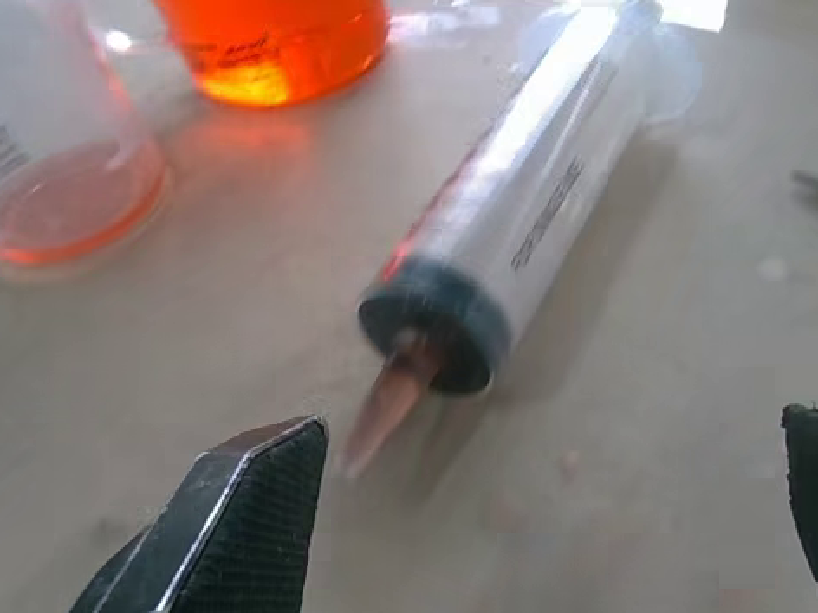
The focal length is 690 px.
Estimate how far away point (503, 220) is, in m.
0.160
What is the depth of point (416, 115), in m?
0.245
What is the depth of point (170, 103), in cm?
27.1
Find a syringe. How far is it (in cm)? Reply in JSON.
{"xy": [460, 290], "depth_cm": 14.9}
